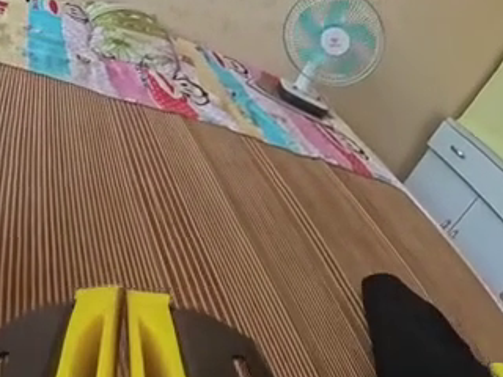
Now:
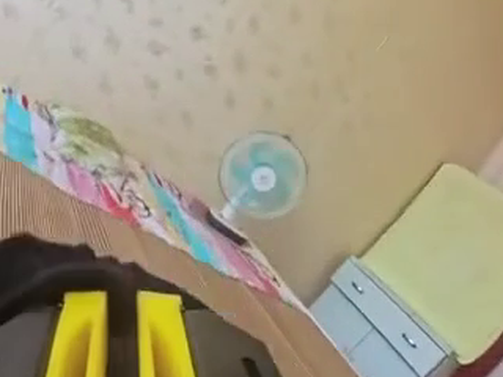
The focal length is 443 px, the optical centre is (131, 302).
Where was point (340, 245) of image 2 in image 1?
[432, 107]
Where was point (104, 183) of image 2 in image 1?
[152, 74]
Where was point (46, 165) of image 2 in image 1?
[80, 70]
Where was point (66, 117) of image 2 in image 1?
[102, 11]
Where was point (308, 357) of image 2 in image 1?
[394, 244]
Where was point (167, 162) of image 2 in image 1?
[225, 38]
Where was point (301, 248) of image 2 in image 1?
[389, 113]
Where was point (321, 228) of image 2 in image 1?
[410, 88]
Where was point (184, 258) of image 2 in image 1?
[251, 149]
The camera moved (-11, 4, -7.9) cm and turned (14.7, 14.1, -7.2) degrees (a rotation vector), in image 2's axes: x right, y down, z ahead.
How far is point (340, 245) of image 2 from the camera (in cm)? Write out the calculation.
In image 1: (432, 107)
Lens distortion: too large to triangulate
Depth by eye ≈ 258.2 cm
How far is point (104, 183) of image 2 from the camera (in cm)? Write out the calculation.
In image 1: (152, 74)
Lens distortion: too large to triangulate
Depth by eye ≈ 141.0 cm
